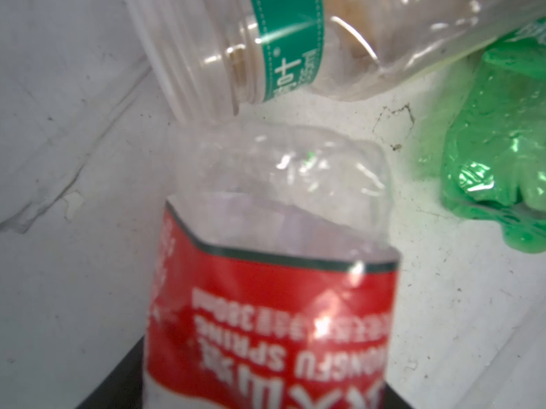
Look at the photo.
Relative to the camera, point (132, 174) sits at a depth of 3.4 inches.
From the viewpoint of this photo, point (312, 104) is 4.2 inches away.
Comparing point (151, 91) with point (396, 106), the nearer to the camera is point (151, 91).
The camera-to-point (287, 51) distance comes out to 2.5 inches.
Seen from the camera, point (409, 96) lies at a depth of 4.9 inches.
